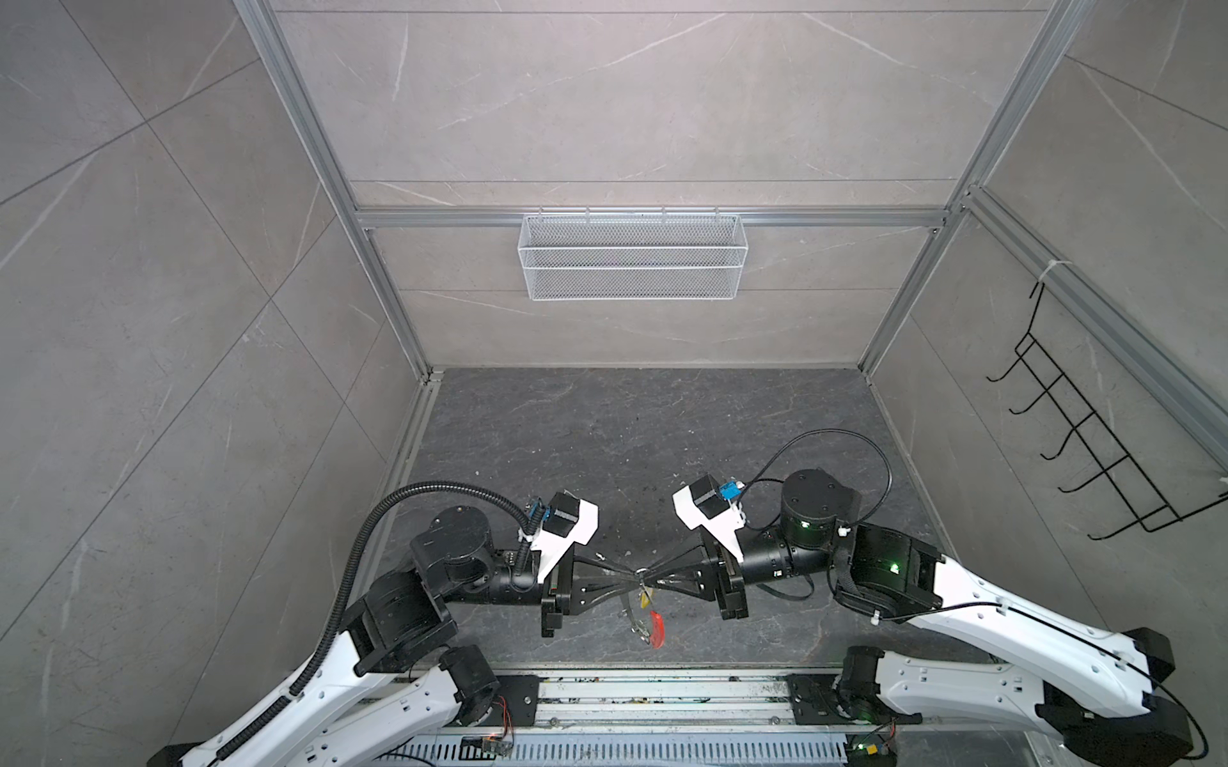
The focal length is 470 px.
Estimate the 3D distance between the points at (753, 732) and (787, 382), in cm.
77.7
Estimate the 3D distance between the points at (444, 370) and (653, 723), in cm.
94.9
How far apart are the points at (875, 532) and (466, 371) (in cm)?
103.1
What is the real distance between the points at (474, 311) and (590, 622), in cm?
74.4
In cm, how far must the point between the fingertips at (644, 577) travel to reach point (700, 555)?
7.3
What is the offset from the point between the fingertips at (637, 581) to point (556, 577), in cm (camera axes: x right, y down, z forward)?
-8.3, -2.1, -4.4
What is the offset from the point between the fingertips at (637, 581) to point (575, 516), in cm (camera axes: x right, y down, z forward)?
-6.1, -8.9, -7.2
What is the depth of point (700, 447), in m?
1.073
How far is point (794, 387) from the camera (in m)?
1.193
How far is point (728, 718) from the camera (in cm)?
74.3
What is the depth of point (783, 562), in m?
0.490
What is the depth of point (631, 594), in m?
0.859
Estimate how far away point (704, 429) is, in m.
1.105
